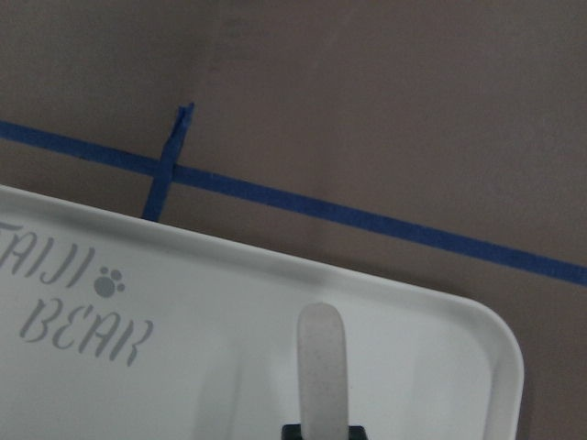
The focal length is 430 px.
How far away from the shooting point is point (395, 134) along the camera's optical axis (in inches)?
9.51

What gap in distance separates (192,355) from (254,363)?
3.2 cm

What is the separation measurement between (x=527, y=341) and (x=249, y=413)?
0.481ft

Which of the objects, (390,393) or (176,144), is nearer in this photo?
(390,393)

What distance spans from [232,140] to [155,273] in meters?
0.084

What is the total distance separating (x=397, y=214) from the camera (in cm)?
23.3

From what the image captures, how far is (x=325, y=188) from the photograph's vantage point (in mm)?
236

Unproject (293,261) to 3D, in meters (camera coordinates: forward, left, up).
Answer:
(0.216, 0.000, -0.020)

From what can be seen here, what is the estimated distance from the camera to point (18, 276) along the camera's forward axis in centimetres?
22.4

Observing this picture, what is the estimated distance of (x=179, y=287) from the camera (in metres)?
0.223

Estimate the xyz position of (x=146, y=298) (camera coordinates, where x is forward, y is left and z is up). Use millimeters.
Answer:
(222, 77, -39)

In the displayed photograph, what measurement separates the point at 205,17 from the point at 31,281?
0.179 metres

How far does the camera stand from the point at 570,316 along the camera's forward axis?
0.727 feet

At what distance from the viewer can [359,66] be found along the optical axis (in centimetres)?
25.0

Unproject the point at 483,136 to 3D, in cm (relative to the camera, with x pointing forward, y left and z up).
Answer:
(24.1, -10.7, 4.9)

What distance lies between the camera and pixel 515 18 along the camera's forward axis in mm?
255

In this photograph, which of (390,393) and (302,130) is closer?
(390,393)

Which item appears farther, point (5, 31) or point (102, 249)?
point (5, 31)

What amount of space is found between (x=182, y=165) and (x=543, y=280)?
0.205 m

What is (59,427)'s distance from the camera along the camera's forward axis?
21.0 cm

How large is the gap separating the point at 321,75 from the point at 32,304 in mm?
201
